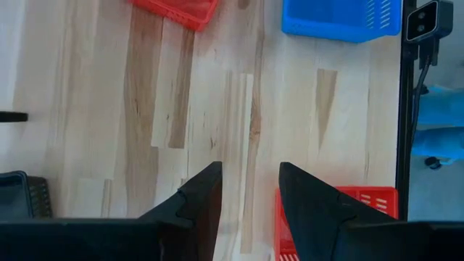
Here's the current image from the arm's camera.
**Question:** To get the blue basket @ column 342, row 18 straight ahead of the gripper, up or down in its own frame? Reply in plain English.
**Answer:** In the tool frame, the vertical direction toward the blue basket @ column 342, row 18 is up.

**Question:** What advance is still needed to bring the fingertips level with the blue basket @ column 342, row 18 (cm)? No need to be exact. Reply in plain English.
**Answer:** Along the gripper's pointing direction, the blue basket @ column 342, row 18 lies ahead of the fingertips by 30 cm.

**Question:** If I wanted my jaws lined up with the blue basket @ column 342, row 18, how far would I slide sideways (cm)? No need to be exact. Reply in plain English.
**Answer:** Seen from the wrist camera, the blue basket @ column 342, row 18 is offset from the fingertips by 16 cm right.

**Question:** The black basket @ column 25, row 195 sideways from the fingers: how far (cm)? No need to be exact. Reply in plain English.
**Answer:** Measured left/right from the fingertips, the black basket @ column 25, row 195 sits 23 cm left.

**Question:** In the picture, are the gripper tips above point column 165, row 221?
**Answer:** Yes.

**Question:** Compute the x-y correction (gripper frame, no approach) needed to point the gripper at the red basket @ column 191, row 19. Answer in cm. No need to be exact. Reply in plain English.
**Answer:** Aligning the claw with the red basket @ column 191, row 19 in the gripper's frame takes 6 cm left and 9 cm up.

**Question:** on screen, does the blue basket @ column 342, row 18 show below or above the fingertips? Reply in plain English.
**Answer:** The blue basket @ column 342, row 18 appears above the fingertips in the picture.

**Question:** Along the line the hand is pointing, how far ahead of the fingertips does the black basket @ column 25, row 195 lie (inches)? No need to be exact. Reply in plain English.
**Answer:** Looking down the gripper's axis, the fingertips are behind the black basket @ column 25, row 195 by 4 in.

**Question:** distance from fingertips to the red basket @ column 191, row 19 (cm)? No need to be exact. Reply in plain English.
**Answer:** Measured from the fingertips, the red basket @ column 191, row 19 is 25 cm away.

